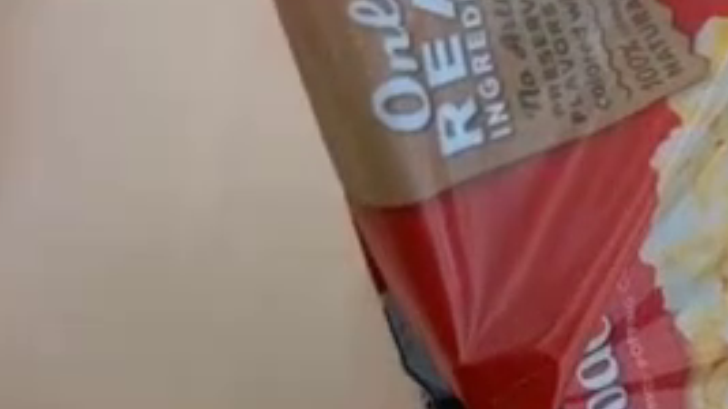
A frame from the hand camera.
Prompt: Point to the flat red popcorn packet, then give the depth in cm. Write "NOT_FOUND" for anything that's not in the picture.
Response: (636, 170), 10.3cm

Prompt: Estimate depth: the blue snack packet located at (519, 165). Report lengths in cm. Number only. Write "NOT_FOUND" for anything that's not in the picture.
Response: NOT_FOUND

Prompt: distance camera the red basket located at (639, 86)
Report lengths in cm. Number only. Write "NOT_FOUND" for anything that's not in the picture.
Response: NOT_FOUND

